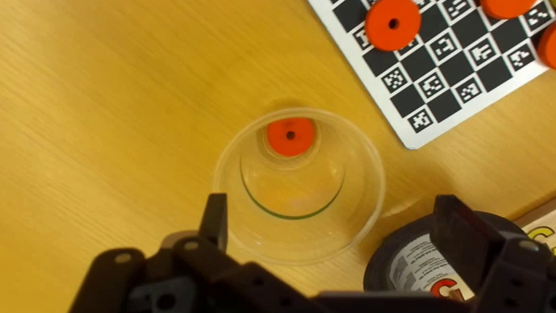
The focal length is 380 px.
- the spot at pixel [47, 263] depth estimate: 0.353 m
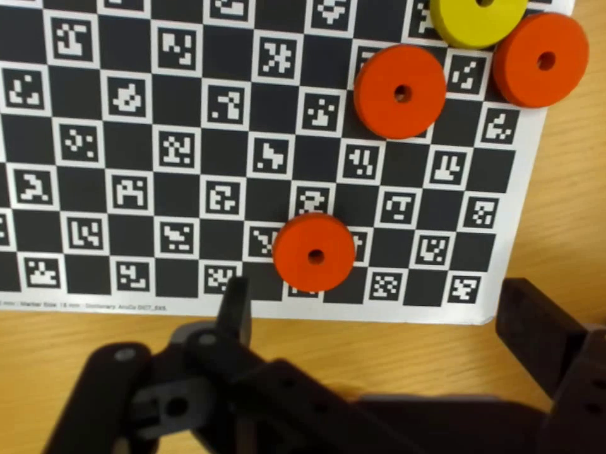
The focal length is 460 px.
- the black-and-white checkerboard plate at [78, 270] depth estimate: 0.208 m
